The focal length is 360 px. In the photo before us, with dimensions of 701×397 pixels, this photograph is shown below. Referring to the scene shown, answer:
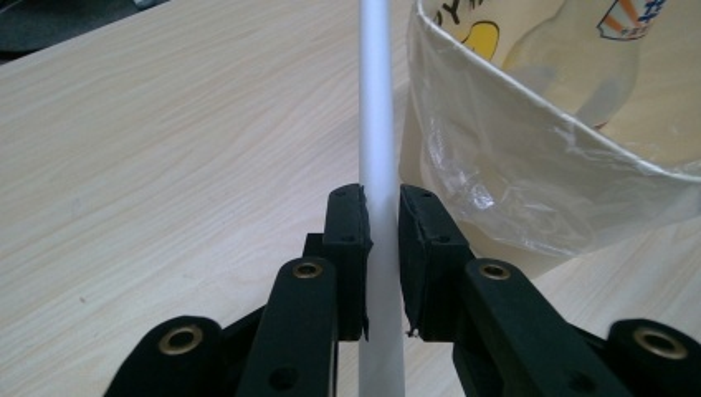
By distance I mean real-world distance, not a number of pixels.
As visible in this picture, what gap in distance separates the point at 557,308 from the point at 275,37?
368 mm

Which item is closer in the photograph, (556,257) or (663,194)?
(663,194)

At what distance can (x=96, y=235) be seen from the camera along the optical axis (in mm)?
271

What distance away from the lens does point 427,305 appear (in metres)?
0.080

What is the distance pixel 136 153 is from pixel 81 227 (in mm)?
75

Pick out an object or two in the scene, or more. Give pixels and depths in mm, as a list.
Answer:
- white tube (379, 124): 126 mm

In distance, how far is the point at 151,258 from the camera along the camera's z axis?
10.31 inches

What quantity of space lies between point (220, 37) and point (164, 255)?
25.3cm

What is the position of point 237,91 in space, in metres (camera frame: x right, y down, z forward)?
(-0.109, -0.103, 0.348)

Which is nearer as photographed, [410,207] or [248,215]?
[410,207]

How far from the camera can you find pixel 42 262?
260 millimetres

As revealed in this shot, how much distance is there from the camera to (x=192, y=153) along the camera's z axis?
1.017 feet

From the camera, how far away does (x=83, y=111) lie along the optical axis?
0.334 metres

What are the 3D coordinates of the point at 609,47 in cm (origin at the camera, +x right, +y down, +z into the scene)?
(11.0, -6.4, 15.0)

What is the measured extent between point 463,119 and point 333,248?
12.3cm

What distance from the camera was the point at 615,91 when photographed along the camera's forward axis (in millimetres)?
167

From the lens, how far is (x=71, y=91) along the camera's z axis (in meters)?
0.347

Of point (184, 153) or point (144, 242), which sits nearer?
point (144, 242)
